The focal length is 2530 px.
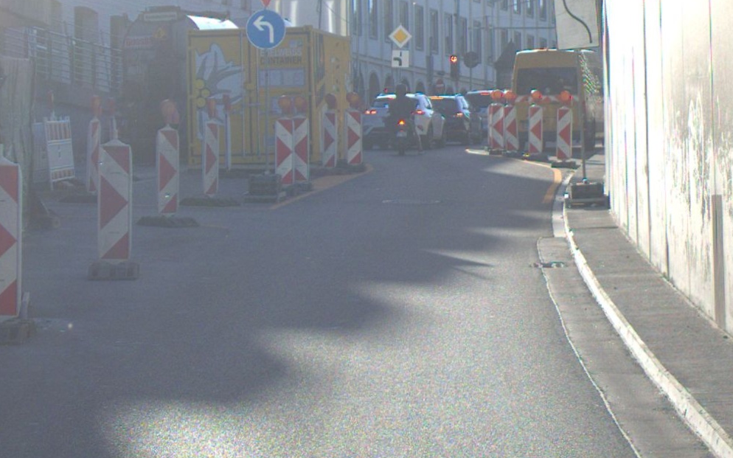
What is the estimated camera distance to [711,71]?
58.5 ft

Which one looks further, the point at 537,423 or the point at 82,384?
the point at 82,384

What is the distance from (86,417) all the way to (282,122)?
116 ft

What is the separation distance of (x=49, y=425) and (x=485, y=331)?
17.9ft

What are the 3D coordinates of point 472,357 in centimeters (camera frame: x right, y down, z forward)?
(67, 81, 1606)

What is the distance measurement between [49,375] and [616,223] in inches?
596

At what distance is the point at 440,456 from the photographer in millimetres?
11680

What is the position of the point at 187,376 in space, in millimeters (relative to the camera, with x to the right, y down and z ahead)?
(-1060, 871, 14990)

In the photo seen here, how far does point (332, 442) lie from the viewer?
39.8ft

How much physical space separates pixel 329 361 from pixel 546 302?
472cm

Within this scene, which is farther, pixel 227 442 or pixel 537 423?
pixel 537 423

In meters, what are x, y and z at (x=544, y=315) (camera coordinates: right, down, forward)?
(1.34, 0.64, 19.04)

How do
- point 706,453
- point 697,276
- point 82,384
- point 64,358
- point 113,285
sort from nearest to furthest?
1. point 706,453
2. point 82,384
3. point 64,358
4. point 697,276
5. point 113,285

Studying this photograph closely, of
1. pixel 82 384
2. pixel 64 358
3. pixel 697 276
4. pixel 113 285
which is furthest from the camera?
pixel 113 285

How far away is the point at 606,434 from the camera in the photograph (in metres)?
12.6

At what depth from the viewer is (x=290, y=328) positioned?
1793cm

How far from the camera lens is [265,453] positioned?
1177 cm

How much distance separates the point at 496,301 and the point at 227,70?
28665 millimetres

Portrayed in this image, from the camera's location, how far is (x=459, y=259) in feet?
81.6

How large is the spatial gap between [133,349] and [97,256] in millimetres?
8643

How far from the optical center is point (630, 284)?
804 inches

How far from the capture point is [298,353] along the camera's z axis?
1641 cm

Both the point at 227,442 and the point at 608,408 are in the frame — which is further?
the point at 608,408
